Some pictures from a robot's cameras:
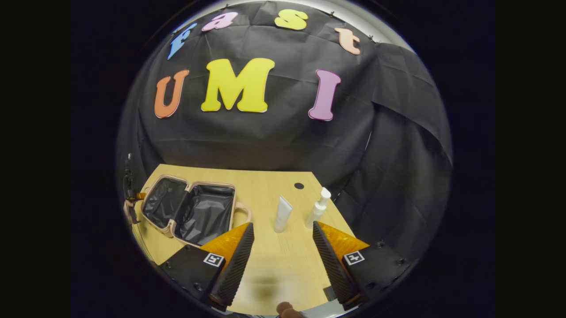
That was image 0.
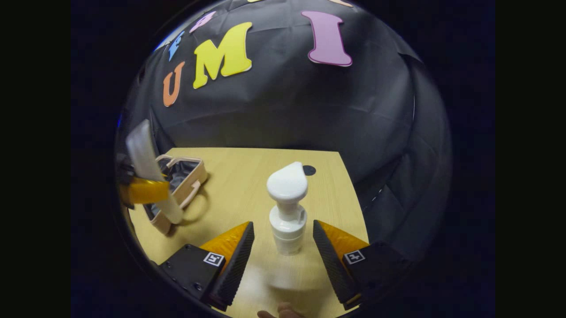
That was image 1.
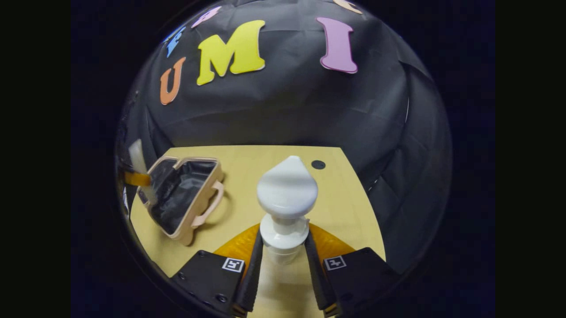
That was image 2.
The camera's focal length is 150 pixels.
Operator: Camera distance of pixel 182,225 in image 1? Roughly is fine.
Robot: About 30 cm
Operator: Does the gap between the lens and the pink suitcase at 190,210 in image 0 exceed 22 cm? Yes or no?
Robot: Yes
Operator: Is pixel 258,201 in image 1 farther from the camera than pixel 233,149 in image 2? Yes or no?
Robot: No
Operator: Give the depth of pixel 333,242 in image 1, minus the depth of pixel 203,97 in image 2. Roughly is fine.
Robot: -43 cm
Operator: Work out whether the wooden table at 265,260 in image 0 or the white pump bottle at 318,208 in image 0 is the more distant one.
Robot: The white pump bottle
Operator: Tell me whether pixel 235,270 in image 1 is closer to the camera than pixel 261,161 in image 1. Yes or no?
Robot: Yes
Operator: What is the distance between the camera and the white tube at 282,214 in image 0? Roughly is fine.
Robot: About 45 cm
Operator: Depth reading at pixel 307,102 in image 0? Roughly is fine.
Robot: About 67 cm
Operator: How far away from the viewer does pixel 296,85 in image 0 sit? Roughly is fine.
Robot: About 62 cm
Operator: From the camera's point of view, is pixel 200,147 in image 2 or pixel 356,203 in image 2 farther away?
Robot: Pixel 200,147 in image 2
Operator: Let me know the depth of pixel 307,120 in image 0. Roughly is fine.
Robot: About 74 cm
